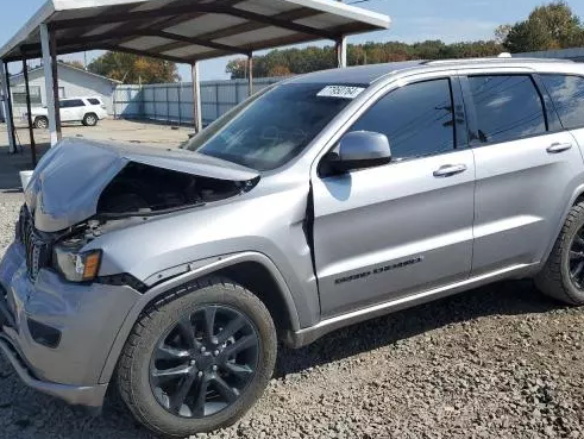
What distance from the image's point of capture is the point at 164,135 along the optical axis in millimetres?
30439

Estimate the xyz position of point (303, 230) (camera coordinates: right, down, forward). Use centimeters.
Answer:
(6, 6, 351)

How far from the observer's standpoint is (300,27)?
15.4 m

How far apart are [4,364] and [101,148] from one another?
5.25 feet

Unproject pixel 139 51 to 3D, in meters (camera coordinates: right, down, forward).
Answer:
(-4.70, -5.17, 20.30)

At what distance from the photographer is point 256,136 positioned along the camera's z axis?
4.17m

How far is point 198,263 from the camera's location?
3170 millimetres

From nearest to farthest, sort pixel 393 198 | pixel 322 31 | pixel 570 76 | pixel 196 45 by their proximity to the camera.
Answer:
pixel 393 198, pixel 570 76, pixel 322 31, pixel 196 45

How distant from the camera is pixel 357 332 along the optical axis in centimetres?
461

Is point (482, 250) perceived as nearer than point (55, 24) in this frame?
Yes

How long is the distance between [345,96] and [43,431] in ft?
8.30

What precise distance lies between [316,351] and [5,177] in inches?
533

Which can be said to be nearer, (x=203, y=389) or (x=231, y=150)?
(x=203, y=389)

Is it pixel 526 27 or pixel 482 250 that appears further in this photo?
pixel 526 27

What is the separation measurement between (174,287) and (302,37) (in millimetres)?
14477

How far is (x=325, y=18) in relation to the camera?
14.5m

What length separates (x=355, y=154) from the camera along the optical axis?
351 centimetres

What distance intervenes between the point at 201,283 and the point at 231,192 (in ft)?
1.72

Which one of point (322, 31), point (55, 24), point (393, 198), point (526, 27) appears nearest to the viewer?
point (393, 198)

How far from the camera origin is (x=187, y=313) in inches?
125

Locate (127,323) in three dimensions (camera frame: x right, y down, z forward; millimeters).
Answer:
(-768, 485, 3029)

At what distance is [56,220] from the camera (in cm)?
334

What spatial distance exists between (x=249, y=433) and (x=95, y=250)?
125 centimetres
